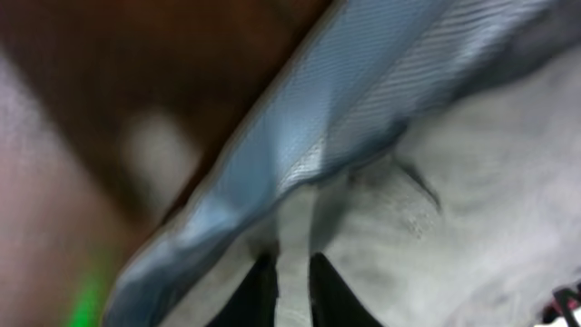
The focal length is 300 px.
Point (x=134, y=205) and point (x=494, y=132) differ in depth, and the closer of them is point (x=134, y=205).
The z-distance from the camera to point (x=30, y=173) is 6.2 cm.
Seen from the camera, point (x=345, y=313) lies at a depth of 6.0 cm.
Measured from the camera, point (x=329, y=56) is 6.2 cm away.
